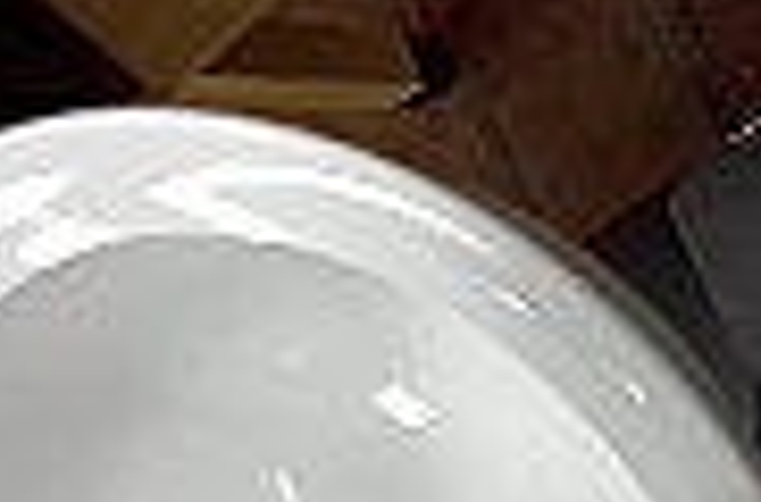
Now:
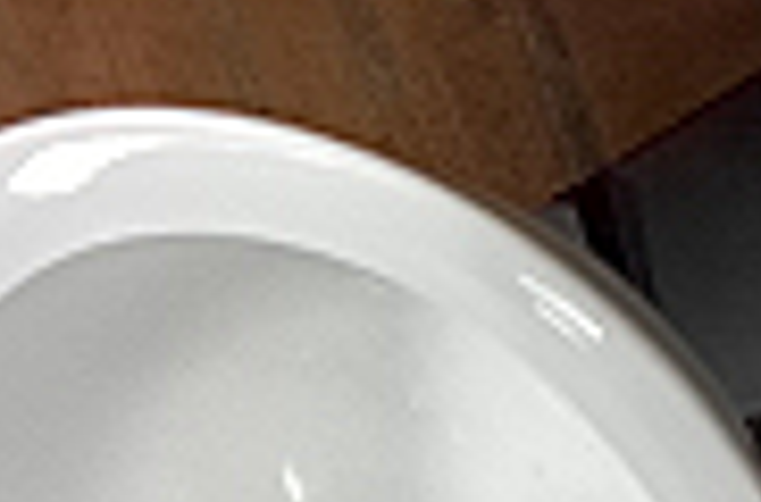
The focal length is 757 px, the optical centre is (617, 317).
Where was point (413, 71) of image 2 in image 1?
hidden
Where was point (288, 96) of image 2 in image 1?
hidden
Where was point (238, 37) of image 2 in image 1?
hidden
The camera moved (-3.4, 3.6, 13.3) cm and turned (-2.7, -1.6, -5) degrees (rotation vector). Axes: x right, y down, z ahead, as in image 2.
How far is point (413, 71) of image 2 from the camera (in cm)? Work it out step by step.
Match in image 1: hidden, so can't triangulate
Depth ≈ 103.2 cm
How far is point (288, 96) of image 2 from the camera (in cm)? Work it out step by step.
Match in image 1: hidden, so can't triangulate
Depth ≈ 120.8 cm
